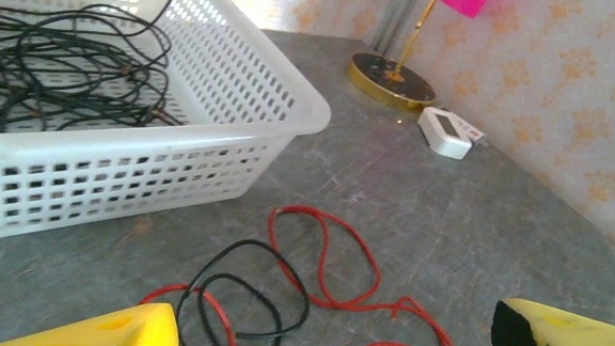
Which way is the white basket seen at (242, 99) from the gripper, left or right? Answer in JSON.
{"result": "left"}

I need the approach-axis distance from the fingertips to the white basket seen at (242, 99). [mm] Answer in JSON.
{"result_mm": 293}

